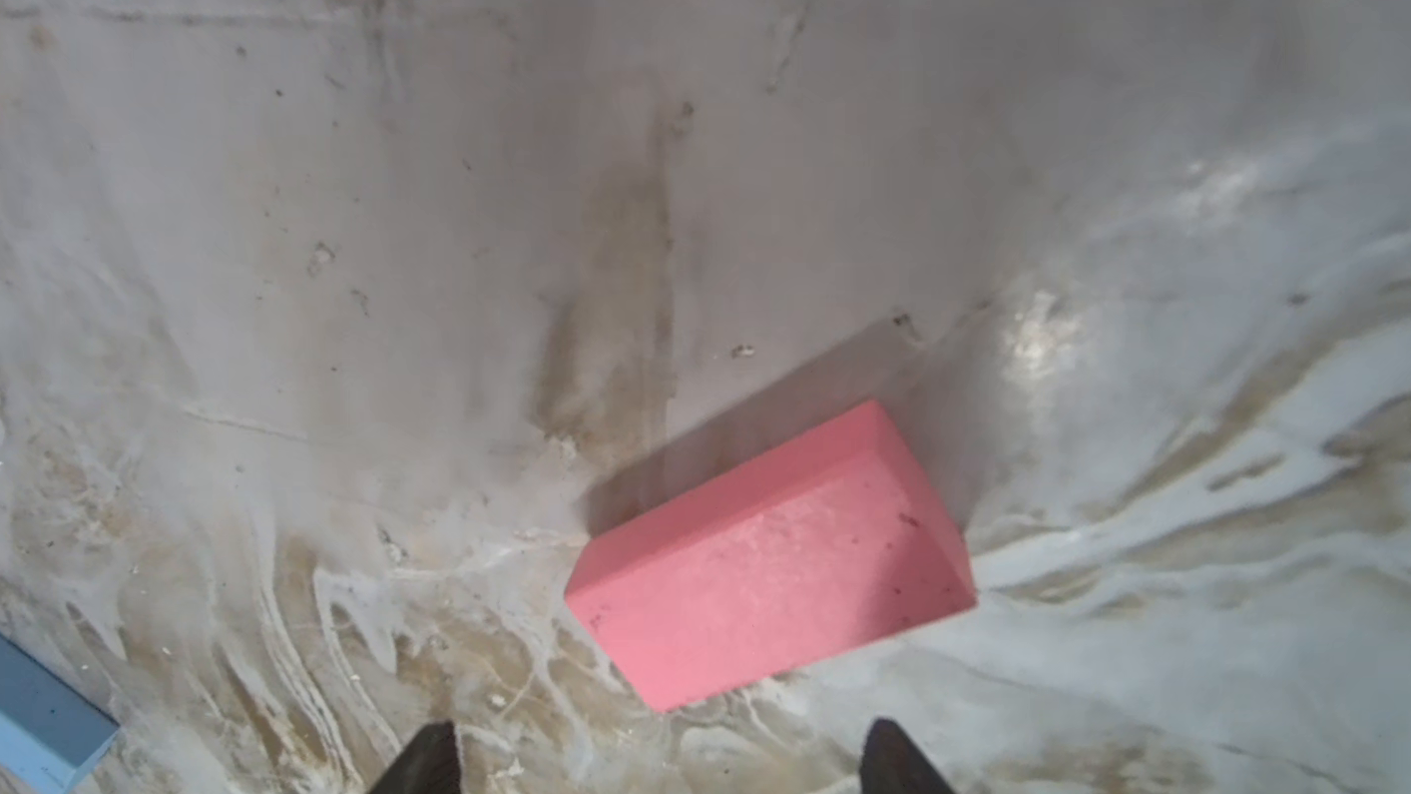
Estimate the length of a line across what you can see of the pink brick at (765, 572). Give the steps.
Real size ≈ 3.1 cm
Edge pixels: (718, 477), (810, 662)
Size in pixels = sqrt((810 - 718)^2 + (662 - 477)^2) = 207 px
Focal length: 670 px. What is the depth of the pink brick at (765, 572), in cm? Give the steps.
Distance from the camera = focal length * real size / size in pixels = 670 * 3.1 / 207 = 10.0 cm
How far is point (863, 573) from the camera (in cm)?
9.8
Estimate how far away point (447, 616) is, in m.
0.149
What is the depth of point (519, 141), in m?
0.098
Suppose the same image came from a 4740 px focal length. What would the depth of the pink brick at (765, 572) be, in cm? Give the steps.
Distance from the camera = focal length * real size / size in pixels = 4740 * 3.1 / 207 = 71.0 cm
